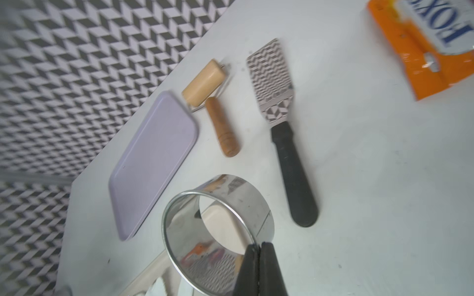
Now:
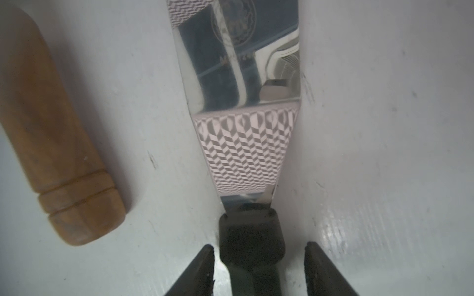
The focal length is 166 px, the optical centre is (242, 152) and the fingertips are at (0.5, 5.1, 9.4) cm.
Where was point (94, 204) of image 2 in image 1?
[231, 140]
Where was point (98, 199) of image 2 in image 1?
[232, 137]
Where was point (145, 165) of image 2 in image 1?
[245, 132]
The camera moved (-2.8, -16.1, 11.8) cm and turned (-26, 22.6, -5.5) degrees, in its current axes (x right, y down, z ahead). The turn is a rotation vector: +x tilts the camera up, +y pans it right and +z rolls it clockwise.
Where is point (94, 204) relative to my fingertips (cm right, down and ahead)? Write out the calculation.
In image 1: (231, 140)
Lens distortion: small
With the camera's turn undone = (231, 140) rotated by (26, -22.6, 5.5) degrees = (156, 42)
Disparity in y = 42 - 204 = -162 px
Pixels from centre = 42 - 152 = -110 px
Depth = (focal length × move down - pixels from centre × move ahead) / disparity = (166 × (-16.1) - (-110) × 11.8) / (-162) = (-2672.6 - (-1298)) / (-162) = -1374.6 / (-162) = 8.5 cm
Right of the camera ≈ -7.6 cm
Down from the camera ≈ 2.5 cm
From the fingertips = (right, down, depth) - fingertips = (-7.6, 2.5, 8.5) - (0.5, 5.1, 9.4) = (-8.1, -2.6, -0.9) cm
Is that point where the fingertips would close? no
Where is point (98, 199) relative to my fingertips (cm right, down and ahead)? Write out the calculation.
In image 1: (232, 137)
Lens distortion: small
With the camera's turn undone = (232, 137) rotated by (26, -22.6, 5.5) degrees = (158, 38)
Disparity in y = 38 - 199 = -161 px
Pixels from centre = 38 - 152 = -114 px
Depth = (focal length × move down - pixels from centre × move ahead) / disparity = (166 × (-16.1) - (-114) × 11.8) / (-161) = (-2672.6 - (-1345.2)) / (-161) = -1327.4 / (-161) = 8.2 cm
Right of the camera = (x - centre x) × depth / focal length = (98 - 242) × 8.2 / 166 = -7.1 cm
Down from the camera = (y - centre y) × depth / focal length = (199 - 152) × 8.2 / 166 = 2.3 cm
From the fingertips = (right, down, depth) - fingertips = (-7.1, 2.3, 8.2) - (0.5, 5.1, 9.4) = (-7.6, -2.8, -1.2) cm
Is that point where the fingertips would close? no
